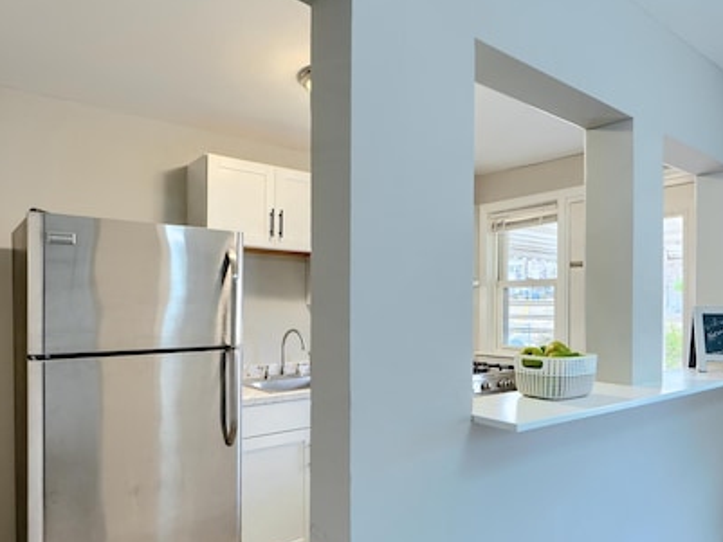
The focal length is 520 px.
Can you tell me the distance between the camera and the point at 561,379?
4.28ft

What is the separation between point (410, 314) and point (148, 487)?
1.62 meters

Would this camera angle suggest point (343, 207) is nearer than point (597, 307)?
Yes

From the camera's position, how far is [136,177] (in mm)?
2923

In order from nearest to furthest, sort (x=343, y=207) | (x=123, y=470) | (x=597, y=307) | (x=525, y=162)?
1. (x=343, y=207)
2. (x=597, y=307)
3. (x=123, y=470)
4. (x=525, y=162)

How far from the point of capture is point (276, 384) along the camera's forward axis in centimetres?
318

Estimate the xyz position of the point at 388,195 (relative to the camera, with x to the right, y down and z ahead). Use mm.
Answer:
(55, -146, 1045)

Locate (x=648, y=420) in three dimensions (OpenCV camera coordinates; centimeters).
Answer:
(95, 50, 164)

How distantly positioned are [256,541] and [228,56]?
229cm

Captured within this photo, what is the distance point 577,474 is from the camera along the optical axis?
1389mm

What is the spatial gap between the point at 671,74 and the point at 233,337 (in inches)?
79.4

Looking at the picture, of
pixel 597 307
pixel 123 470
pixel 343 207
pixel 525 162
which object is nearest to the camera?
pixel 343 207

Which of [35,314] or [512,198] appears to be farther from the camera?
[512,198]

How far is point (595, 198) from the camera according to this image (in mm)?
1756

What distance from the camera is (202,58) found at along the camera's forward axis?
2240 millimetres

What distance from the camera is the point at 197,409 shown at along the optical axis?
2238 millimetres

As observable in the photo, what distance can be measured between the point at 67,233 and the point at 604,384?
1985 mm

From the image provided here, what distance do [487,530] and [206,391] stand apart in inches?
57.9

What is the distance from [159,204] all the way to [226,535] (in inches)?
70.3

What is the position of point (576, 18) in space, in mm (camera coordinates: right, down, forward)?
(600, -697, 1489)

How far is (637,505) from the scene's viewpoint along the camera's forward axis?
1583 millimetres

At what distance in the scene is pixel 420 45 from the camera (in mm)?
1125

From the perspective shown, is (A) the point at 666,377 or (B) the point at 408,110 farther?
(A) the point at 666,377
